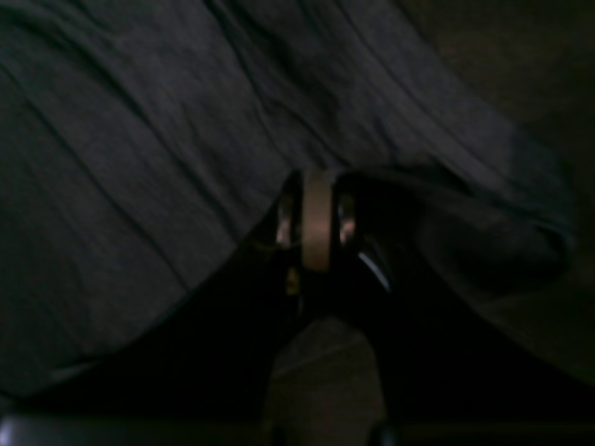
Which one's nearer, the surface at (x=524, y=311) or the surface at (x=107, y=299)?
The surface at (x=524, y=311).
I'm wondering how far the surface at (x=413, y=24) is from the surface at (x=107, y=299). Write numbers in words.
Twenty-three centimetres.
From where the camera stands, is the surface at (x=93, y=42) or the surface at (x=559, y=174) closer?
The surface at (x=559, y=174).
